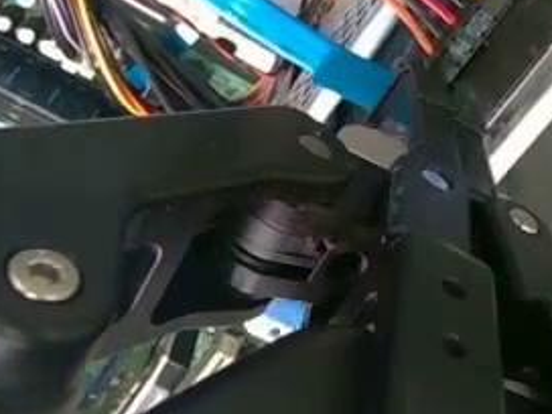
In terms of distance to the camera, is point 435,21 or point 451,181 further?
point 435,21

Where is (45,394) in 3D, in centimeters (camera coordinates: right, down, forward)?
(-2.1, 1.7, 7.7)

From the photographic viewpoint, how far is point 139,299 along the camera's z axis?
0.10 meters

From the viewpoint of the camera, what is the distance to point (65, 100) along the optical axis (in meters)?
0.32

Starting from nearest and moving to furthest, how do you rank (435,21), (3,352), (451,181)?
(3,352)
(451,181)
(435,21)

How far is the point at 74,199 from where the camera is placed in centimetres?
8.8

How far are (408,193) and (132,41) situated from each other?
0.17 meters

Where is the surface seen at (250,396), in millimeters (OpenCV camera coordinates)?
(-2, 18, 79)

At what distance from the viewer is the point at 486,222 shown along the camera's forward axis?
12.7 centimetres

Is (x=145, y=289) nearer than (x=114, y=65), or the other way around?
(x=145, y=289)

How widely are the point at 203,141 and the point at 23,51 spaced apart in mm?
231

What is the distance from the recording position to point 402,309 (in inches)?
3.40

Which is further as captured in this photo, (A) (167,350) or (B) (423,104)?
(A) (167,350)

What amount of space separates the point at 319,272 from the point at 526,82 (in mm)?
78

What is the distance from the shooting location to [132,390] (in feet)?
1.09

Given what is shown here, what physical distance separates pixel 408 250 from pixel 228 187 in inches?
0.94

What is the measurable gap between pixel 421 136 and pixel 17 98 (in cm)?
22.1

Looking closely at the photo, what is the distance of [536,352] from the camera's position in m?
0.10

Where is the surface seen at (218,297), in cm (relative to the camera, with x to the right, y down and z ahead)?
(-0.8, 1.2, 11.3)

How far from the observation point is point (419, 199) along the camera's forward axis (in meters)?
0.11

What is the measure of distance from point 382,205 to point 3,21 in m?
0.23

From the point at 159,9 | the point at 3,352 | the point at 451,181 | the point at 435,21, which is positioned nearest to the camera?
the point at 3,352

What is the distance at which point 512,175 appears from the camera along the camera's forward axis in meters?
0.31
